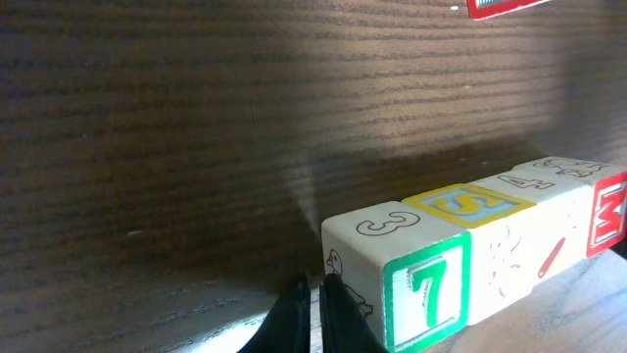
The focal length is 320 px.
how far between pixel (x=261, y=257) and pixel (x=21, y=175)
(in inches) The distance is about 2.2 inches.
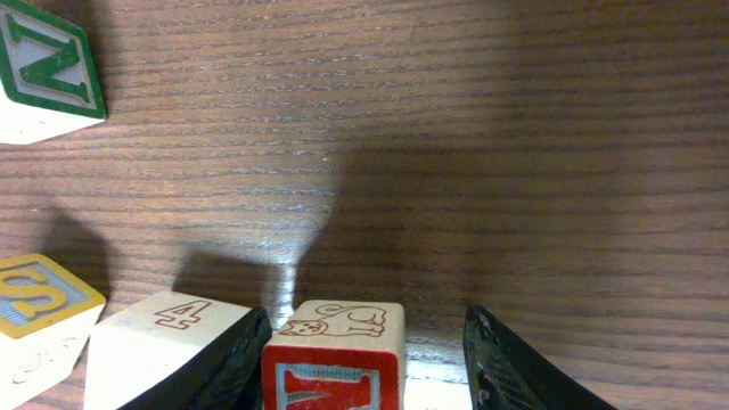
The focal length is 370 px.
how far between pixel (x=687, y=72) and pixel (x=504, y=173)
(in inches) The distance is about 2.0 inches.
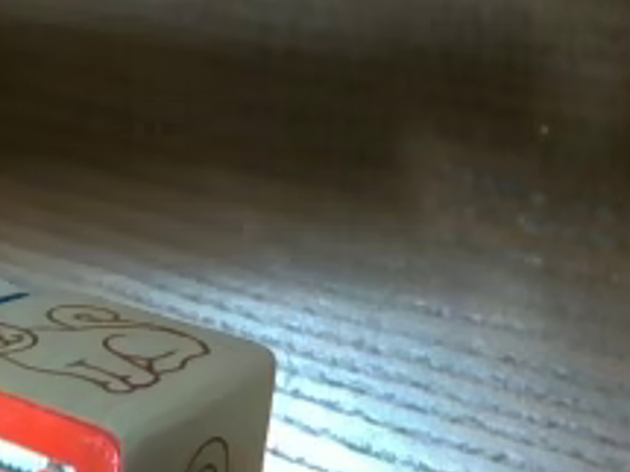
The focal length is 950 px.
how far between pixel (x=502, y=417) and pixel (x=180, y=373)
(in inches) The distance is about 2.8 inches.
